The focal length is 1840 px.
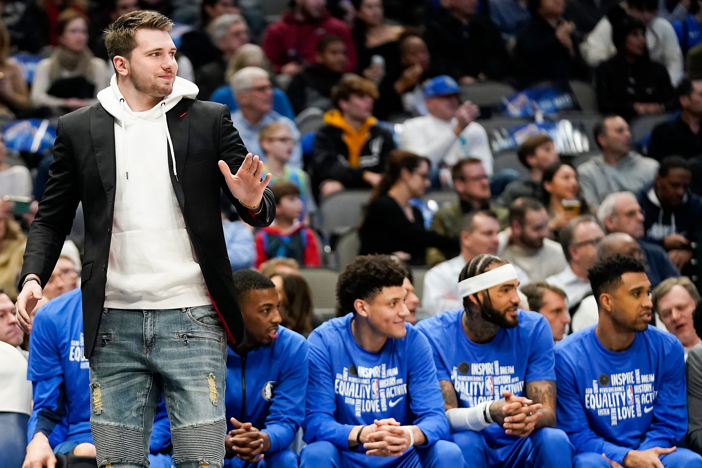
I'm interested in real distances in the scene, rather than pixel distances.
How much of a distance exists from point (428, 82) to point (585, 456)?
853 centimetres

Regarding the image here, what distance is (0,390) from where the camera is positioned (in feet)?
25.5

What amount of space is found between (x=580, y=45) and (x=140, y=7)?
4718 millimetres

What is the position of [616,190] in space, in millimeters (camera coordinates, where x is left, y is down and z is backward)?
(-2146, -349, -14836)

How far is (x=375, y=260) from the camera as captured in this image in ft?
27.1

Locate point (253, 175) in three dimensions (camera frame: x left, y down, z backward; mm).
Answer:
(275, -165, -5152)

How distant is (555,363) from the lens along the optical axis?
339 inches

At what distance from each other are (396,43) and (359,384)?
10.6 meters

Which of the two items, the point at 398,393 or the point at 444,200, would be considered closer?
the point at 398,393

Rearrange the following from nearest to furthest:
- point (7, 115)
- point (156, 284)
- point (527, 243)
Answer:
point (156, 284) → point (527, 243) → point (7, 115)

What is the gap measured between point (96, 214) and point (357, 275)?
9.42 feet

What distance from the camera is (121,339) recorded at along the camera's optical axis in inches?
210

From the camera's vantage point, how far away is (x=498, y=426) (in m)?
8.37

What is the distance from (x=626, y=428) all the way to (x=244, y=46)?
8.50m

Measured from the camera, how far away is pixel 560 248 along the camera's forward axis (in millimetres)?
12617

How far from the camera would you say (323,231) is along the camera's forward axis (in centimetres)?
1369

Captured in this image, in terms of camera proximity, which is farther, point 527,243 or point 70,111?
point 70,111

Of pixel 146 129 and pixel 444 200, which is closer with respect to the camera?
pixel 146 129

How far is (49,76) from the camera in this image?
15.6 metres

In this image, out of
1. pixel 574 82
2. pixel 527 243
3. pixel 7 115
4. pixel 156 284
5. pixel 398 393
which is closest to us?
pixel 156 284

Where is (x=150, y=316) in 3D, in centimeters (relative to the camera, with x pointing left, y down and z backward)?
(58, 24, -531)

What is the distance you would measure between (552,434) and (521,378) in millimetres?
640

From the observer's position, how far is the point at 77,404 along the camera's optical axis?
25.6ft
